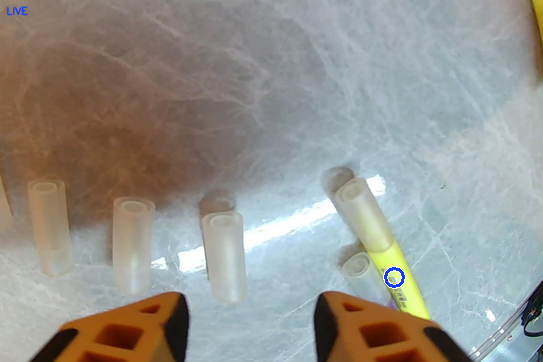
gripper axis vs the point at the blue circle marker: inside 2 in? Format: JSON {"result": false}
